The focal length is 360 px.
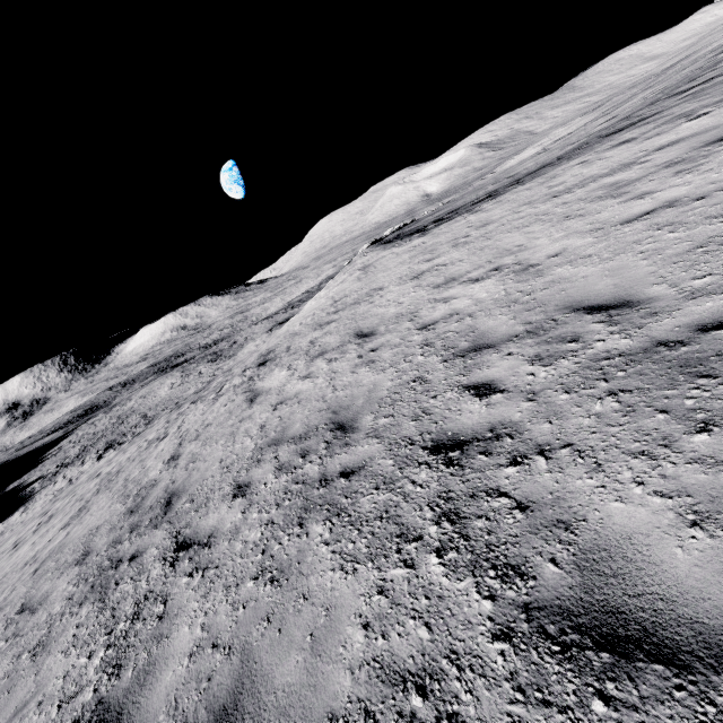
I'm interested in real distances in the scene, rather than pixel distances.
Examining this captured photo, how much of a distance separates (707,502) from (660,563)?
0.50 metres

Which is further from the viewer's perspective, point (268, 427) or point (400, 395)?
point (268, 427)

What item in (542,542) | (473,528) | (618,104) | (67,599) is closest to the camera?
(542,542)

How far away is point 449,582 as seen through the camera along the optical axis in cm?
264

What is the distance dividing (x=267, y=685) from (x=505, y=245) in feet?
30.8

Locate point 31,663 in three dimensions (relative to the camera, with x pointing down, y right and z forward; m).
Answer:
(3.97, -4.34, 4.75)

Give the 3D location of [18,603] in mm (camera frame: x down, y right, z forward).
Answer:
(4601, -6509, 6863)

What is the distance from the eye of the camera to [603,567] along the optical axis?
2178 mm

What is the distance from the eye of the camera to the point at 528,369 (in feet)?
14.7

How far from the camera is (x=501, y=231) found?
10.3m

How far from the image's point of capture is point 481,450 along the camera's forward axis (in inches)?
145

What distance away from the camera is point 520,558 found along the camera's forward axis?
2.52 meters

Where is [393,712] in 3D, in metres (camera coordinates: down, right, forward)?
(2.06, 0.19, 2.12)

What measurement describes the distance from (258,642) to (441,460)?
2.33m

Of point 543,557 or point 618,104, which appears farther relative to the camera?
point 618,104

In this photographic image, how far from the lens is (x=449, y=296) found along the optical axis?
8422 mm

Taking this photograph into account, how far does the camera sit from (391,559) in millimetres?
3090

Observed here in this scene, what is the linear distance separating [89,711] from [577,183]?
1337cm

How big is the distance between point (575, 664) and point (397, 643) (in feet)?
3.61

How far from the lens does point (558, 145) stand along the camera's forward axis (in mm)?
23484

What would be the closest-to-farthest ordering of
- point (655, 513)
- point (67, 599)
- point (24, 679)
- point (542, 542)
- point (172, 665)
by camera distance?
point (655, 513) < point (542, 542) < point (172, 665) < point (24, 679) < point (67, 599)

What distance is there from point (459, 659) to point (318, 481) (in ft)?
9.55
